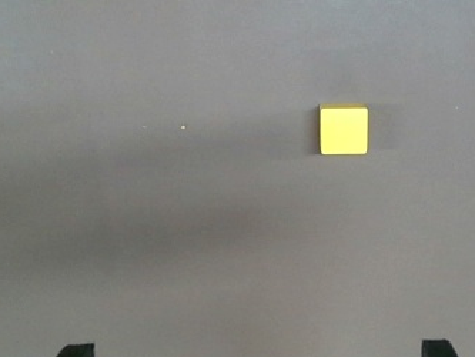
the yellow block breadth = 2.1 inches
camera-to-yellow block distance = 23.2 inches
